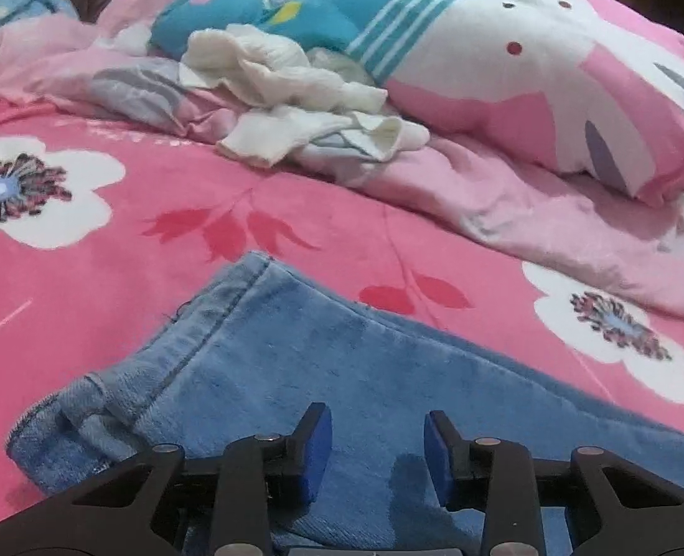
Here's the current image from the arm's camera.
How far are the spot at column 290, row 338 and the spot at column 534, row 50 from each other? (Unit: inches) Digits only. 23.2
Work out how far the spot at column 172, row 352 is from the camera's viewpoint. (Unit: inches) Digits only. 5.7
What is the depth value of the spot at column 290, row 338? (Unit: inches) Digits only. 7.0
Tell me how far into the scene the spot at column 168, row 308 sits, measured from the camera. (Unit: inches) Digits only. 9.4
